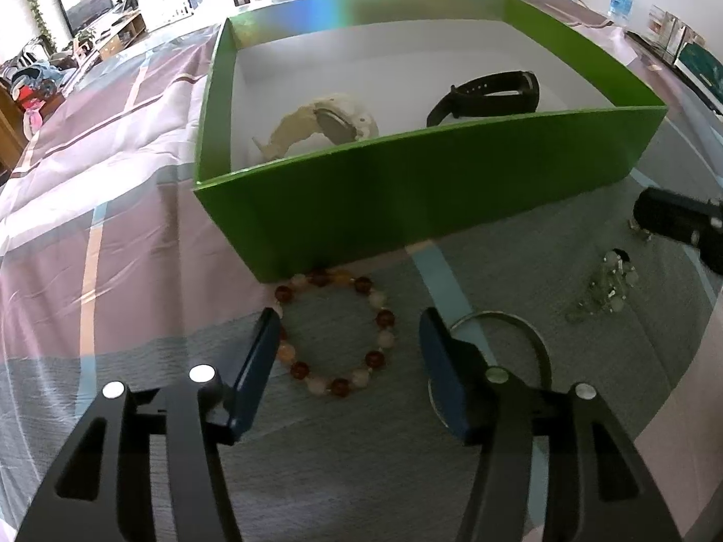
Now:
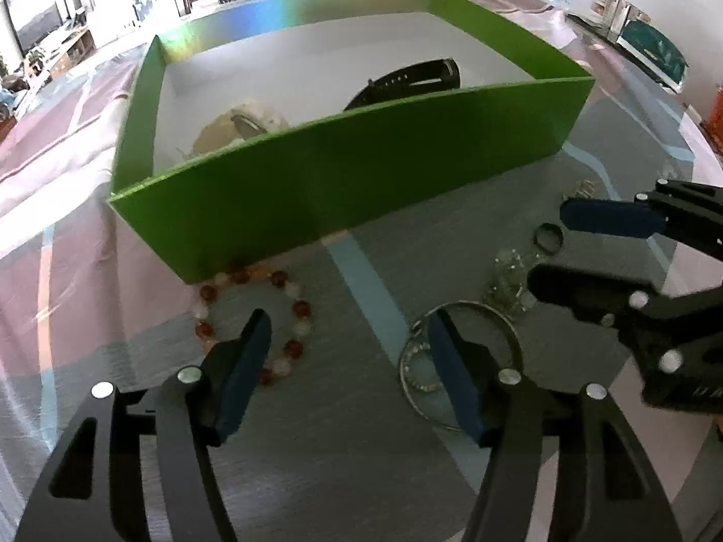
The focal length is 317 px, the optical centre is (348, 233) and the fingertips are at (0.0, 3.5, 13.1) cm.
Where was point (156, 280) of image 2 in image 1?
[224, 275]
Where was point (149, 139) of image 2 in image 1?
[226, 127]
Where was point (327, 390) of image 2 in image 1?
[405, 404]
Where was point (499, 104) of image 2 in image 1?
[580, 129]
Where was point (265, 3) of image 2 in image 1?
out of view
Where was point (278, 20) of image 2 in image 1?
[353, 16]
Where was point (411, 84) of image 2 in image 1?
[490, 94]
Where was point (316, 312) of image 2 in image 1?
[400, 323]
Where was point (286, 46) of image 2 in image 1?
[358, 43]
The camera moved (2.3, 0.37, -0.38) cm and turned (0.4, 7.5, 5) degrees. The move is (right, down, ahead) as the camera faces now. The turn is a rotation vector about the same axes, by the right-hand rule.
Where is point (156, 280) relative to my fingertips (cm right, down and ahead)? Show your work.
In image 1: (224, 275)
Lens distortion: too large to triangulate
Depth ~ 14.9 cm
Right of the camera ~ -10.6 cm
Down from the camera ~ 2.6 cm
Offset = (right, down, depth) - fingertips = (-10.6, 2.6, 14.9) - (0.0, 3.5, 13.1) = (-10.6, -0.9, 1.8) cm
If I closed now, would that point be between the fingertips? no
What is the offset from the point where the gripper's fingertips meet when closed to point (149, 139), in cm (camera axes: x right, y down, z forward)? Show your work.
In image 1: (226, 127)
Lens distortion: too large to triangulate
Depth ~ 14.5 cm
Right of the camera ~ -11.1 cm
Down from the camera ~ -5.2 cm
Offset = (right, down, depth) - fingertips = (-11.1, -5.2, 14.5) - (0.0, 3.5, 13.1) = (-11.1, -8.7, 1.4) cm
If I closed now, would that point be between the fingertips? no
